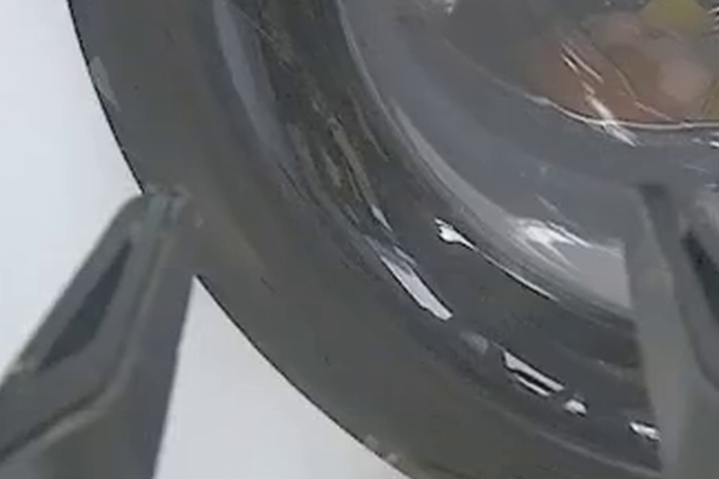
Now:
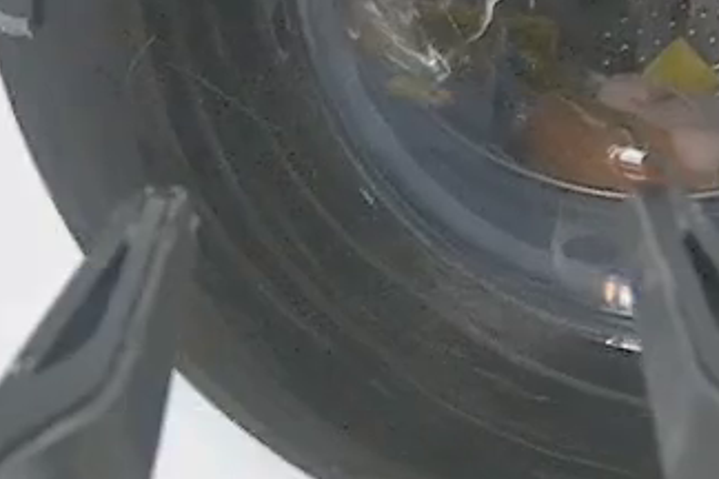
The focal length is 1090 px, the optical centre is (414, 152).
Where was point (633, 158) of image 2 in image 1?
[626, 88]
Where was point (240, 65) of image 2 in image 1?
out of view
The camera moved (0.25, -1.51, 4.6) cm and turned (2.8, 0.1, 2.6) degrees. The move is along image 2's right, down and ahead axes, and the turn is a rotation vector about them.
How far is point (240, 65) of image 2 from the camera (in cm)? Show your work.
Same point in image 1: out of view, so can't triangulate
Estimated depth ≈ 37.5 cm
